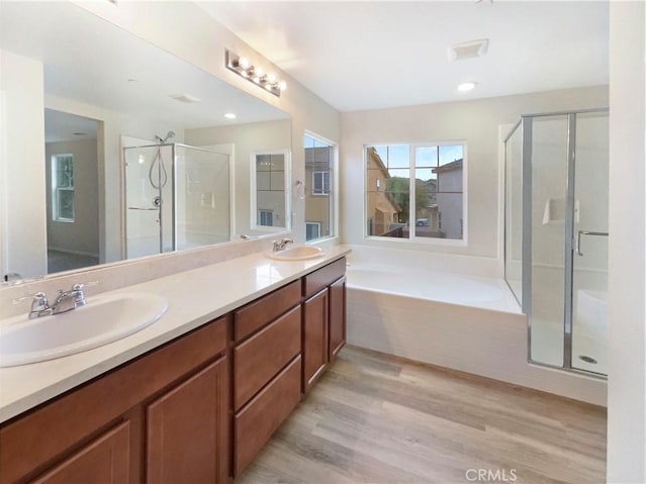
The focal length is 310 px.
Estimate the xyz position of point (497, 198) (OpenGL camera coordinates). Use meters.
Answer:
(1.85, 0.46, -3.32)

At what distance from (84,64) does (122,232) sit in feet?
2.43

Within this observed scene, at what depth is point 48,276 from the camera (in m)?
1.20

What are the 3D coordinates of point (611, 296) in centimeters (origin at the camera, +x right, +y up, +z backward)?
(77, -15, -83)

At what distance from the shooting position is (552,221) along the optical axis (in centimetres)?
275

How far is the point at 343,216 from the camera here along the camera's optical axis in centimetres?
408

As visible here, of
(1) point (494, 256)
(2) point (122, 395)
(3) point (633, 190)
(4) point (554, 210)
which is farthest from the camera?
(1) point (494, 256)

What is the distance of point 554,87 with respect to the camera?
2976 millimetres

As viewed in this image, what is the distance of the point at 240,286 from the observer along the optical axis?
4.86ft

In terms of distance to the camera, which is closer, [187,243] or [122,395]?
[122,395]

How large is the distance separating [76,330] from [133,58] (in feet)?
4.26

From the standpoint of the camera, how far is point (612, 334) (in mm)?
820

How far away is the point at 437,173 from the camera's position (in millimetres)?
3680

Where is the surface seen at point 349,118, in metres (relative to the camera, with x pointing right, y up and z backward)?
(0.33, 1.54, -3.93)

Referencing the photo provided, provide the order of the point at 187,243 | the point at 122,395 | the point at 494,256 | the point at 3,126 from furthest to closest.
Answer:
the point at 494,256 > the point at 187,243 > the point at 3,126 > the point at 122,395

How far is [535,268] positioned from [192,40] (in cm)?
305

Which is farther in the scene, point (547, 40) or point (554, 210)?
point (554, 210)

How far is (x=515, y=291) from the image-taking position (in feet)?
9.01

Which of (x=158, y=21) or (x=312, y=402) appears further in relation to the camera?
(x=312, y=402)

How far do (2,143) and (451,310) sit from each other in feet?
8.60

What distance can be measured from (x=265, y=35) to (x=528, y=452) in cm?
292

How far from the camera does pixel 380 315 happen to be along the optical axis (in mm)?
2690

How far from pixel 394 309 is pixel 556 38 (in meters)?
2.23
